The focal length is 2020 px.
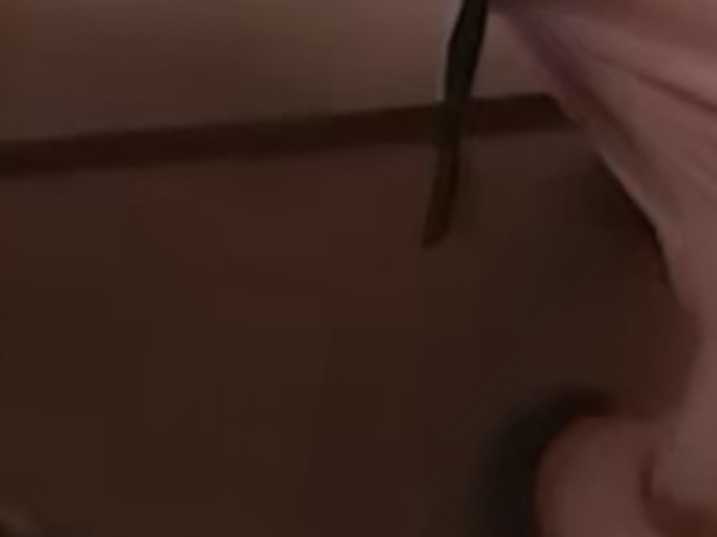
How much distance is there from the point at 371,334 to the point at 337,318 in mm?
16

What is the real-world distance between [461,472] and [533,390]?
1.68 inches

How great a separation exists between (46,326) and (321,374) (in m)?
0.12

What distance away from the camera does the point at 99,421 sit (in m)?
0.82

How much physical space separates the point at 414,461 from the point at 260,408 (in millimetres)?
67

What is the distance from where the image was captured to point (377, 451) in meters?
0.79

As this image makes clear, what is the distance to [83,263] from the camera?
82.5 centimetres

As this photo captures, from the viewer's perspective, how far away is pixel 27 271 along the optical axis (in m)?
0.83

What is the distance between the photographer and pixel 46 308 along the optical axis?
82.5 cm

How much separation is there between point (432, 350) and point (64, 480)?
0.520 feet

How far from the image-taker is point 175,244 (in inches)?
32.40

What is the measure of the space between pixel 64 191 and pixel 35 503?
0.13 metres

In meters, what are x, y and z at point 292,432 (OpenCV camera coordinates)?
(-0.026, 0.065, 0.806)

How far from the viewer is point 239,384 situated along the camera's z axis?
81.4cm

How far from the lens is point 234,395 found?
2.668 ft

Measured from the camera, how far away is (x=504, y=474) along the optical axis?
2.538 feet

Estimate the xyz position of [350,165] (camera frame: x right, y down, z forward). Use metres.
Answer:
(-0.003, -0.041, 0.811)

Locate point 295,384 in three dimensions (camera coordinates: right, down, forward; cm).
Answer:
(-2.5, 4.6, 80.8)
